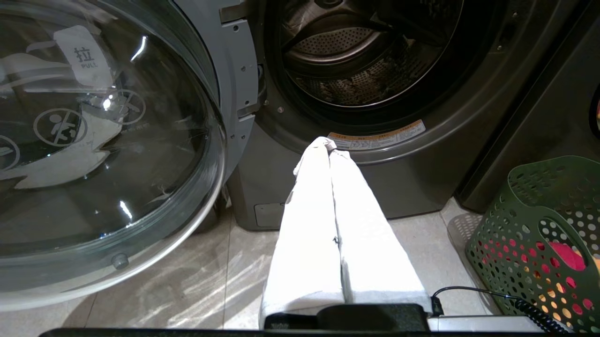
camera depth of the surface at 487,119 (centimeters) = 71.2
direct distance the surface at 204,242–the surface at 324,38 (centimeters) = 79.2
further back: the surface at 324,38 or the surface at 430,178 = surface at 324,38
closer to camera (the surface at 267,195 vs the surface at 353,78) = surface at 267,195
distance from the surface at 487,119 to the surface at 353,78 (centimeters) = 47.9
